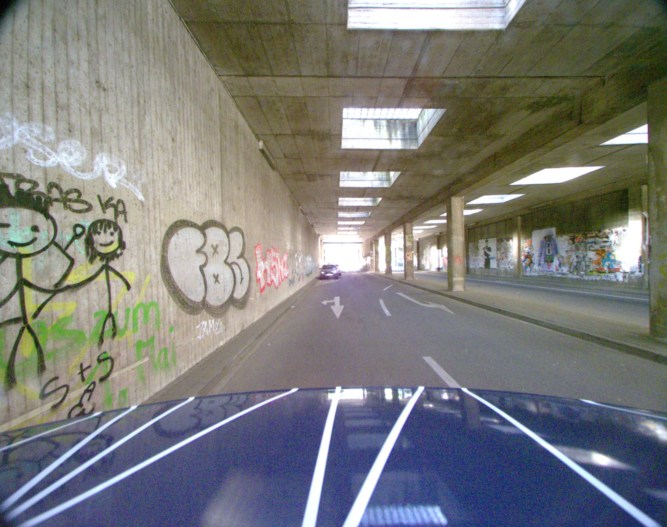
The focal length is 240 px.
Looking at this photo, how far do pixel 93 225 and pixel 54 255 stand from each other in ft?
1.36

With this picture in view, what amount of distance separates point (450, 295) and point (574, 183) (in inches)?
298

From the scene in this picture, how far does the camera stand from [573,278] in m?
13.5

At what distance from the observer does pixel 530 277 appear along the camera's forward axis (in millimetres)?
16560

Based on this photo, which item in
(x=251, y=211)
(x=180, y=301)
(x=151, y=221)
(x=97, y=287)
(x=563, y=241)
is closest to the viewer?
(x=97, y=287)

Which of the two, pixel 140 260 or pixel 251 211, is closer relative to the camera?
pixel 140 260

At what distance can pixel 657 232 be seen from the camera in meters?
3.65

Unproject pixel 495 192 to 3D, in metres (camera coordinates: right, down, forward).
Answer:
(7.95, -3.45, 11.81)

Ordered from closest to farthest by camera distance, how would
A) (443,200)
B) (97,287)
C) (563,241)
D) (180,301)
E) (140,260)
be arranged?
(97,287)
(140,260)
(180,301)
(443,200)
(563,241)

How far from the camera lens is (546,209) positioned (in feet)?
48.9

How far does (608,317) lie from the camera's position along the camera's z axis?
6.33 meters

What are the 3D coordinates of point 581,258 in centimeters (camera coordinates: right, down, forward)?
(1351, -28, 1301)

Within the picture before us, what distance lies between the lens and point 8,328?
1.63 metres

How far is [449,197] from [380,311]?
618 centimetres

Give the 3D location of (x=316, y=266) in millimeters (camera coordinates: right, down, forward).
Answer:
(-1793, 331, 24982)

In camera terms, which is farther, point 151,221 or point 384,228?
point 384,228

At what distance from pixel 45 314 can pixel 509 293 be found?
1378cm

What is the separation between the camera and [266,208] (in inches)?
300

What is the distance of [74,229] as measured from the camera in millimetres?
2051

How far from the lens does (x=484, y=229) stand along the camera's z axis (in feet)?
71.4

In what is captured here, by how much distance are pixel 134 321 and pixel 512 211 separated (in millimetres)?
21314

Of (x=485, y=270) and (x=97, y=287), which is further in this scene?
(x=485, y=270)

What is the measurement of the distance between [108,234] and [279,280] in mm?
6884
